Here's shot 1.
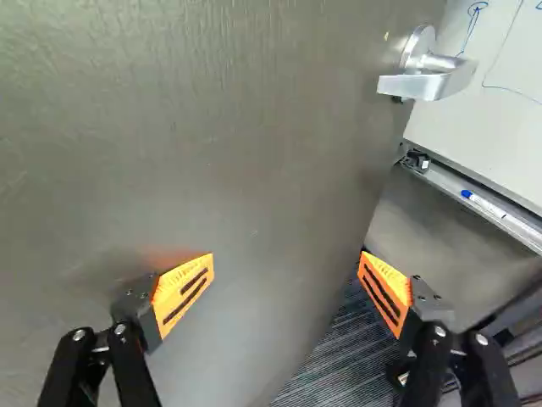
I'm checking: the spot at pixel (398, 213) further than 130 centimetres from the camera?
nope
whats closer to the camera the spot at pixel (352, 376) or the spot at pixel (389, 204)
the spot at pixel (352, 376)
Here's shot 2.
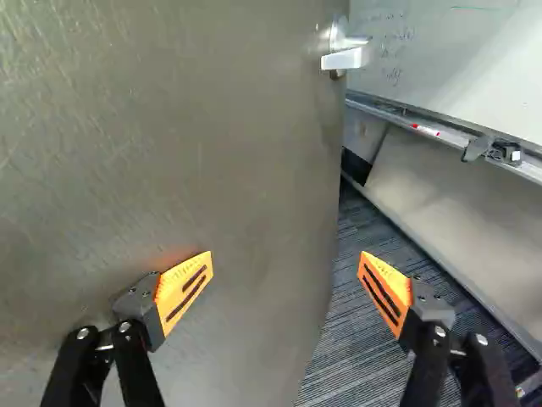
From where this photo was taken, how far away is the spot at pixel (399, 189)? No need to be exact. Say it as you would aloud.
one hundred twenty-four centimetres
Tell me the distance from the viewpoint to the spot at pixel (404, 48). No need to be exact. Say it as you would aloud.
eighty-two centimetres
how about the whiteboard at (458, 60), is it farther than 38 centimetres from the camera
yep
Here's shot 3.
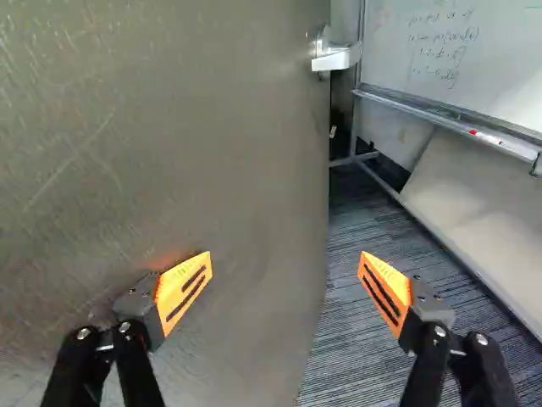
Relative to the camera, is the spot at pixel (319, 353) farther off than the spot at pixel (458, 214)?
nope
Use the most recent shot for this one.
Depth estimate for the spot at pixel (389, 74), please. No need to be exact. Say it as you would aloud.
one hundred nineteen centimetres
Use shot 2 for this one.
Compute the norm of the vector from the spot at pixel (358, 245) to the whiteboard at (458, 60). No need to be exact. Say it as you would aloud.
ninety-three centimetres
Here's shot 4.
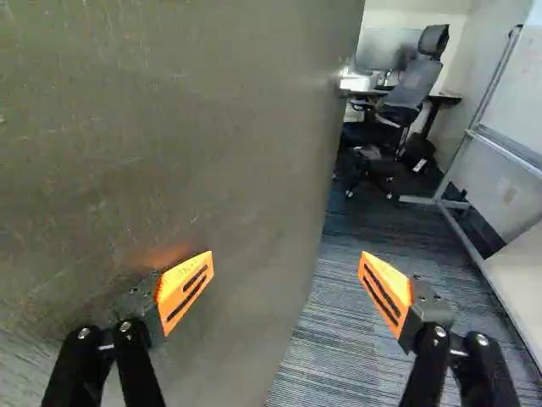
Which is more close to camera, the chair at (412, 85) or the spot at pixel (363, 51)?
the chair at (412, 85)
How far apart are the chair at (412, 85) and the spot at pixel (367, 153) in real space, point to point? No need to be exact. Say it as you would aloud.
fifty-seven centimetres
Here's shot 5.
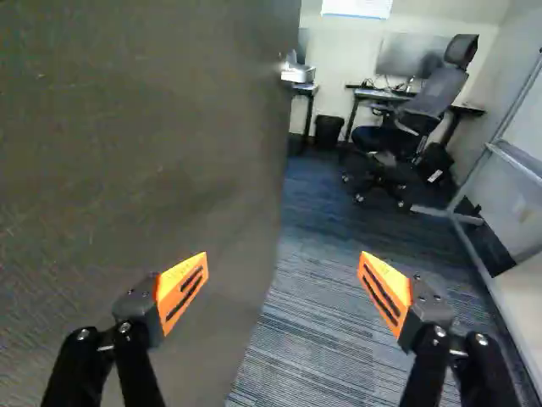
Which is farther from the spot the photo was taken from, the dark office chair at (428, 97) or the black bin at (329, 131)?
the black bin
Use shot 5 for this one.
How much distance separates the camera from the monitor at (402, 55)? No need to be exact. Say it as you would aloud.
two hundred eleven centimetres
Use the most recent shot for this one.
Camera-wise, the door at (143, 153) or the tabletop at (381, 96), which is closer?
the door
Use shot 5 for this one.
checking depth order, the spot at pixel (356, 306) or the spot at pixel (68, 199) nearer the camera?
the spot at pixel (68, 199)
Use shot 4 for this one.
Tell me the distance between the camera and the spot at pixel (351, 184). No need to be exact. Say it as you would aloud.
two hundred two centimetres
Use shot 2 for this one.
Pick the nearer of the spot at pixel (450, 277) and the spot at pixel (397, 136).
the spot at pixel (450, 277)
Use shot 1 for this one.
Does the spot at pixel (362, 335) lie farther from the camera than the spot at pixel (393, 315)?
yep
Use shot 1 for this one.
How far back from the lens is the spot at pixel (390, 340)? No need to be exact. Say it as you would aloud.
eighty-nine centimetres
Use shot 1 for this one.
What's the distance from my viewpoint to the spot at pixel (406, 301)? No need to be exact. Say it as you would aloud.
twelve centimetres
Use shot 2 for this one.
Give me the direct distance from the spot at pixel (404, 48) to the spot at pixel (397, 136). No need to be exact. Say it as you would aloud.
forty-six centimetres
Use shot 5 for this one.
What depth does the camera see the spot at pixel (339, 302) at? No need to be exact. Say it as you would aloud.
one hundred eight centimetres
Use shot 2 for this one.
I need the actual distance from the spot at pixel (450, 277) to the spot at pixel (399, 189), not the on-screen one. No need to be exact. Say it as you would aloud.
fifty-four centimetres
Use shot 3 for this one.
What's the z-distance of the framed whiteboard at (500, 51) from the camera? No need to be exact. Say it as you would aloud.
sixty-three centimetres
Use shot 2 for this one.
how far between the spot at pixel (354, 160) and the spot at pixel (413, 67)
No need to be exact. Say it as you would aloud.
one hundred thirteen centimetres
